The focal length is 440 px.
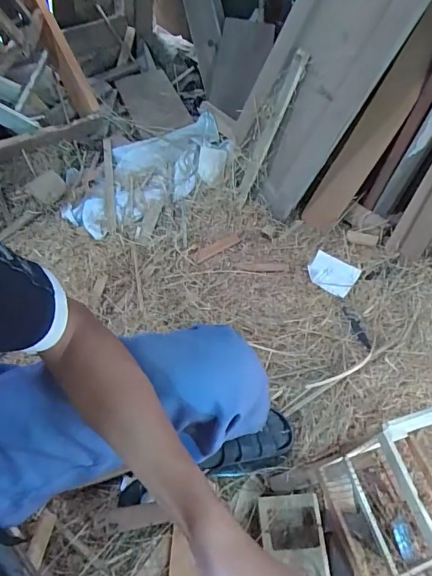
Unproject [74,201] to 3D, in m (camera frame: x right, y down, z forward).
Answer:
(-0.399, -0.244, 1.249)

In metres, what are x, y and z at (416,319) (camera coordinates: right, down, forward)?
(0.513, 0.080, 1.132)

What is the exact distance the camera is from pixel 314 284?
1.191 m

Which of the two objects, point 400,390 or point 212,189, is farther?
point 212,189

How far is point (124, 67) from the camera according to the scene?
5.771 ft

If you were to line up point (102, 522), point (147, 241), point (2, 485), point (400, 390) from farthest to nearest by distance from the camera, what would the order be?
point (147, 241), point (400, 390), point (102, 522), point (2, 485)

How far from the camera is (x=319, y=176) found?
51.94 inches

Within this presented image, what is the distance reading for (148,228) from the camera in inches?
49.15

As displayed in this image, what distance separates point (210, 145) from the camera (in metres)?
1.402

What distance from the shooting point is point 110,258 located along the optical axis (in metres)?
1.156

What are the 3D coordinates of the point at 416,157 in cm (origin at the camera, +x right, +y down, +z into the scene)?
(54.8, -35.7, 120.5)

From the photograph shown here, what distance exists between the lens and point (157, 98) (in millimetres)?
1617

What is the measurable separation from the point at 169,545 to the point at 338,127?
3.410 feet

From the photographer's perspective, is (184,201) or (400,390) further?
(184,201)

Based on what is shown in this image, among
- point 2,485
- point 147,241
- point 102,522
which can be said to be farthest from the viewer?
point 147,241

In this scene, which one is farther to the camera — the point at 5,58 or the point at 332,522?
the point at 5,58

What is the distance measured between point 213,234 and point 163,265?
0.183 m

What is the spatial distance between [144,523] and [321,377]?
0.485 metres

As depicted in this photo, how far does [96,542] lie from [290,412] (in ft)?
1.519

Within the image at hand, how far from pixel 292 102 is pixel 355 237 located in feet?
1.370

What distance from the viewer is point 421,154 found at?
1.202 metres

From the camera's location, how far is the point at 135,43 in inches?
68.25

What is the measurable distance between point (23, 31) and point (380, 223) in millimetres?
1160
